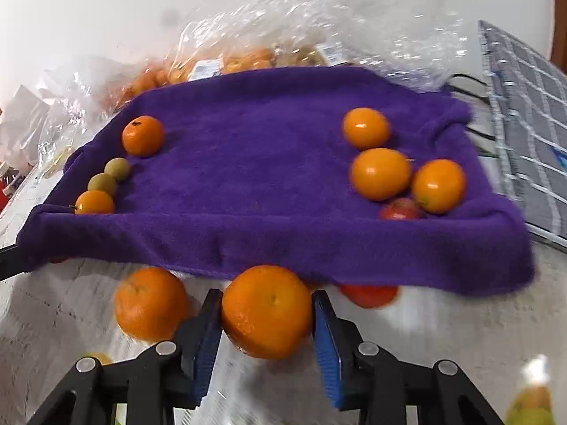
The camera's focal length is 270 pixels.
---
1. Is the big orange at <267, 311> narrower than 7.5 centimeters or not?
Yep.
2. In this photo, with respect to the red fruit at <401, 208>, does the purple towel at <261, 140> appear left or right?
left
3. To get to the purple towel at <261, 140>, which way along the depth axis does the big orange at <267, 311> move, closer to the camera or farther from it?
farther
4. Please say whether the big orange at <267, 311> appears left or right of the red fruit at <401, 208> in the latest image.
left
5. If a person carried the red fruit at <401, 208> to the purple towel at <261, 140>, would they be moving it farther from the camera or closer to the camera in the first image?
farther
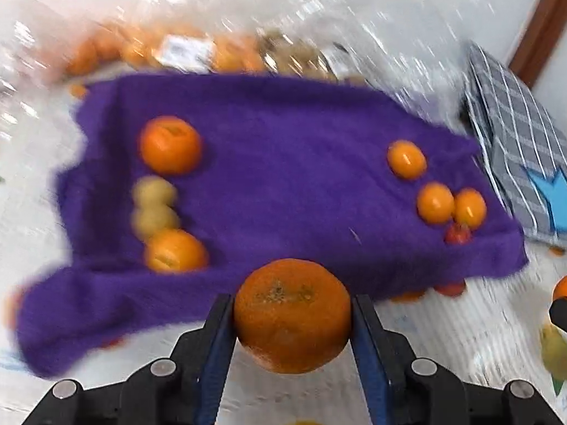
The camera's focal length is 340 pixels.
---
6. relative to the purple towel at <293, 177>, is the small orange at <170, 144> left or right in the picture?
left
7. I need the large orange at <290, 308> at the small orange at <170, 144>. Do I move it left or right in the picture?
left
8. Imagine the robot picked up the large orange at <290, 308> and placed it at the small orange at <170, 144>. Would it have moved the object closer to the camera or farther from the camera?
farther
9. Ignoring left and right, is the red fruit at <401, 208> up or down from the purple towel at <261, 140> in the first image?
down
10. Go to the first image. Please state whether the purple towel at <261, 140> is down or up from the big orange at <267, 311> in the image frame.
up
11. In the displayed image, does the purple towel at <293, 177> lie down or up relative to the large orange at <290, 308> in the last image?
up
